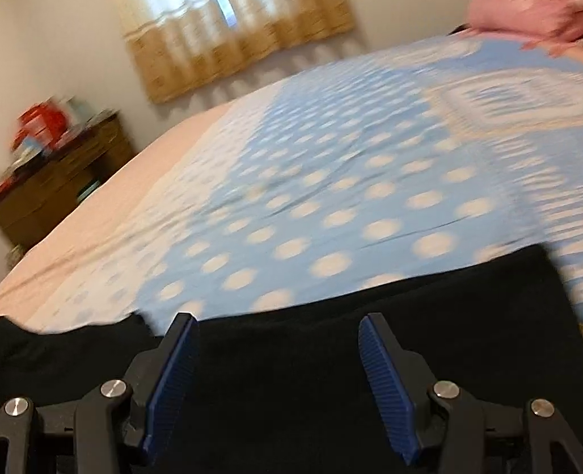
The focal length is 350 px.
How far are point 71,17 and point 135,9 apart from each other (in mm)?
667

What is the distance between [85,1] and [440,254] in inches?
120.04

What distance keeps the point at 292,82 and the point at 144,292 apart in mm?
1189

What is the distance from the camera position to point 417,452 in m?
0.060

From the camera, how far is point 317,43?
2085 mm

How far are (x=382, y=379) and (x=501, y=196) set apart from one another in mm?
279

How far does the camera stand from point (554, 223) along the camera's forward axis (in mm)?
233

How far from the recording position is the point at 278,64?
2.204 metres

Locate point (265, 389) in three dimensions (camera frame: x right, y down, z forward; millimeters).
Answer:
(-16, 97, 207)

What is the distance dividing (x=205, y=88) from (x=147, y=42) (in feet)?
1.913

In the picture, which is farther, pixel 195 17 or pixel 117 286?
pixel 195 17

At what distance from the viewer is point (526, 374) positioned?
14.7 cm

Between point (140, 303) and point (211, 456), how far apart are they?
0.755 ft

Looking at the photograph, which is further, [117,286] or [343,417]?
[117,286]

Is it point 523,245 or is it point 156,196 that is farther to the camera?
point 156,196

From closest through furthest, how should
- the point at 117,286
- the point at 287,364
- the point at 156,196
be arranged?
the point at 287,364, the point at 117,286, the point at 156,196

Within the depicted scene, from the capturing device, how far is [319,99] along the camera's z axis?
0.871 m

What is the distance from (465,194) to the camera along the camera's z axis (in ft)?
1.031

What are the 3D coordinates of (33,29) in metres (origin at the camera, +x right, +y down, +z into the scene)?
(-2.267, -1.836, 2.031)

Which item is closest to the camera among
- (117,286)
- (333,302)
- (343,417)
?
(343,417)

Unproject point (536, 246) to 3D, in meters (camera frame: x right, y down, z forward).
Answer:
(0.175, 0.008, 0.204)

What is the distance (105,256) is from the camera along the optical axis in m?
0.521

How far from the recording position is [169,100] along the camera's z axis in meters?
2.401
